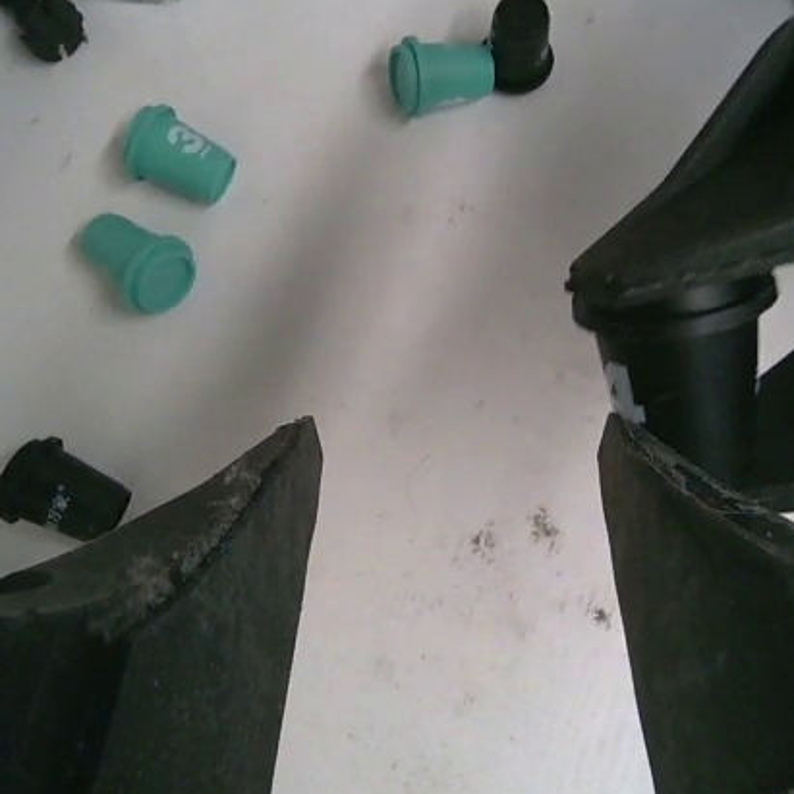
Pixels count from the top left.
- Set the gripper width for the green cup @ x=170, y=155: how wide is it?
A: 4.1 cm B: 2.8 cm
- B: 2.8 cm
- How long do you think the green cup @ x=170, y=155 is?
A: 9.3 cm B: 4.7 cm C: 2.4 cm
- B: 4.7 cm
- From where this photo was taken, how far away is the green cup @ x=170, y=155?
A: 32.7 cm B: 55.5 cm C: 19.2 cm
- A: 32.7 cm
